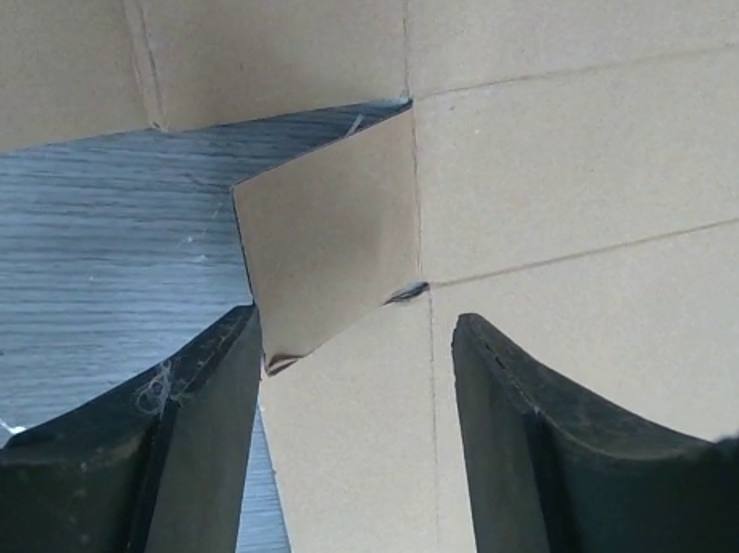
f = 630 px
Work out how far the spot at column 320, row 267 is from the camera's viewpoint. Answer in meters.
0.171 meters

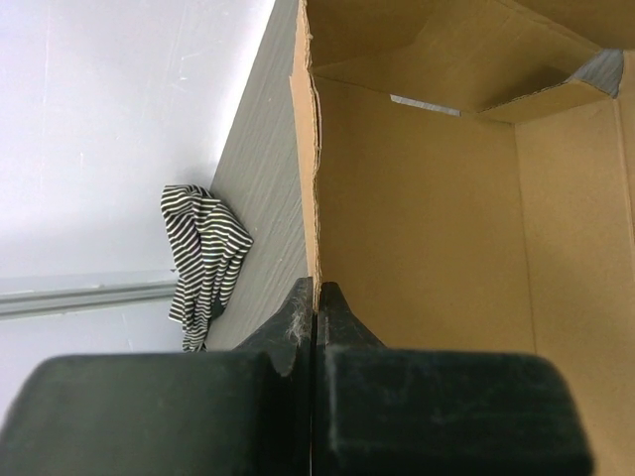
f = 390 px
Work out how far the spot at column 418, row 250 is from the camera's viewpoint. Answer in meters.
0.215 meters

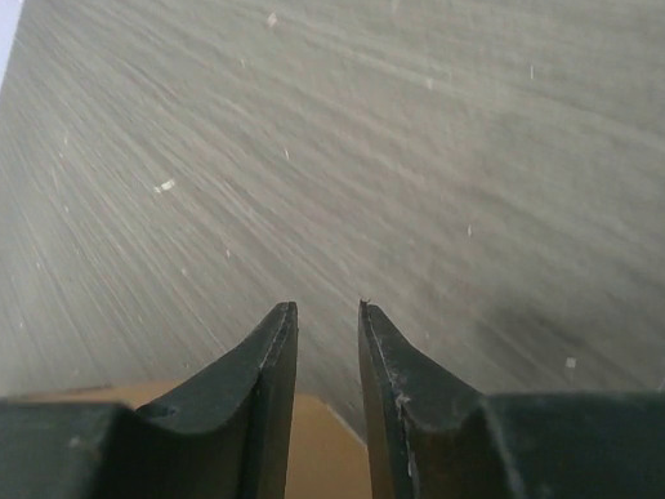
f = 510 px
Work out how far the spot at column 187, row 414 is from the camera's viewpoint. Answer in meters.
0.071 meters

